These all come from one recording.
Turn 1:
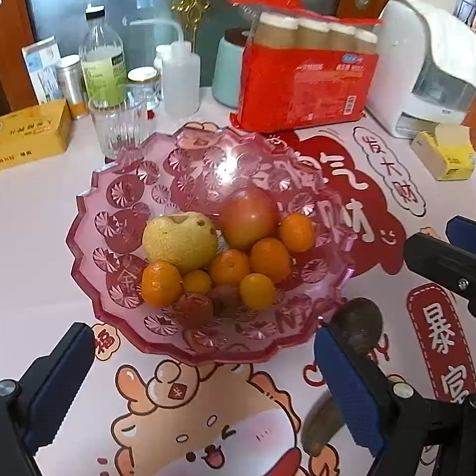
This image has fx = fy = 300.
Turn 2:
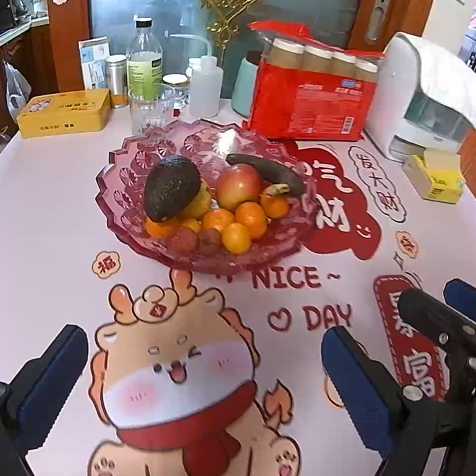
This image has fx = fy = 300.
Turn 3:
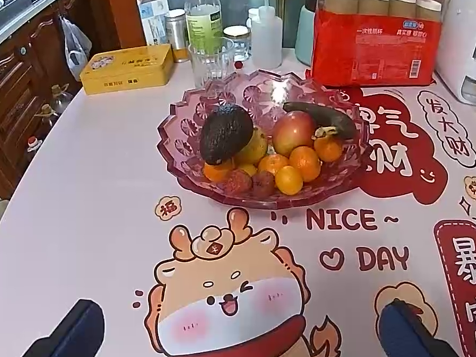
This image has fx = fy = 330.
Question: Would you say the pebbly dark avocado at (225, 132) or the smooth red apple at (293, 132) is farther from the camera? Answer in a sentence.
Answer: The smooth red apple is further away.

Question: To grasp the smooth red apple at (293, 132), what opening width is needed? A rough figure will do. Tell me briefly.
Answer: 60 millimetres or so.

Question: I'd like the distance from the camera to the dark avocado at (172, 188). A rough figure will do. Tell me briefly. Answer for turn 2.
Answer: Around 286 millimetres.

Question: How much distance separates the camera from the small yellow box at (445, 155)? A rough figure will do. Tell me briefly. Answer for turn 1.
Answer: Roughly 401 millimetres.

